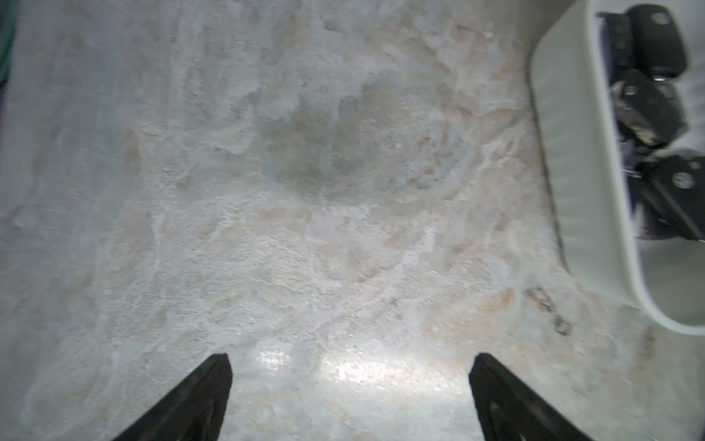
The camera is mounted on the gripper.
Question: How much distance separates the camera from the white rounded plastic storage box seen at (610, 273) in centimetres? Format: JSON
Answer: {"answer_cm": 17.4}

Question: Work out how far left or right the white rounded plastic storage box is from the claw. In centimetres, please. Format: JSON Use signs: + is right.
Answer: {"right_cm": 18.5}

